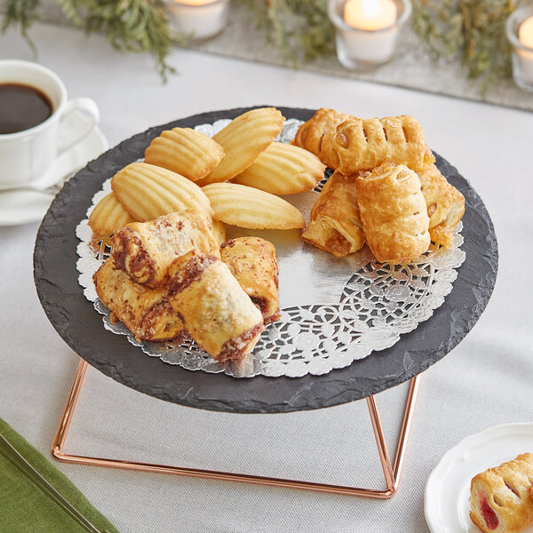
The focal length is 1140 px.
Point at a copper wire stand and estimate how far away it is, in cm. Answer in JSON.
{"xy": [251, 479], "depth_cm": 78.6}
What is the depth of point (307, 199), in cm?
81.1
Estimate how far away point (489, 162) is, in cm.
101.8
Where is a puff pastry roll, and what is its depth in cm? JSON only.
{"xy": [213, 306], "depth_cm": 67.9}
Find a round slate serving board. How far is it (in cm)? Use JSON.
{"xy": [258, 386], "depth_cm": 68.8}
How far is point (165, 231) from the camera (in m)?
0.703
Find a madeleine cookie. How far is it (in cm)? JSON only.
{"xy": [251, 207], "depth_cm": 76.4}
